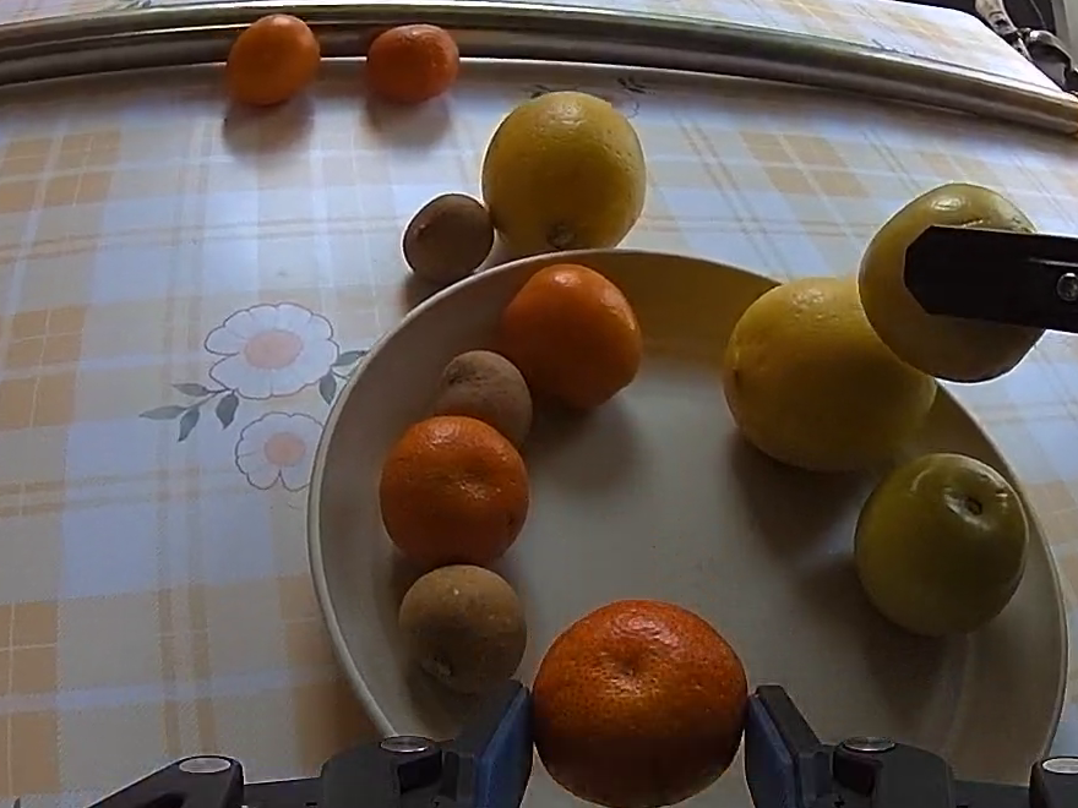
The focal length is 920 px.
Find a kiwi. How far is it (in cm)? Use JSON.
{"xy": [446, 236], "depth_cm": 26.8}
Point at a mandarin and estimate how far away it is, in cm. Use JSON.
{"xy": [640, 702], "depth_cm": 12.6}
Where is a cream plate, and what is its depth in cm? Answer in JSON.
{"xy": [1038, 640], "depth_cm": 22.6}
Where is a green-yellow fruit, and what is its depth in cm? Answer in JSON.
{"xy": [940, 542], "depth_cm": 21.5}
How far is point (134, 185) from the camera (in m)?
0.28
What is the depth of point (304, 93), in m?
0.33
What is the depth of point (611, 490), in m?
0.25
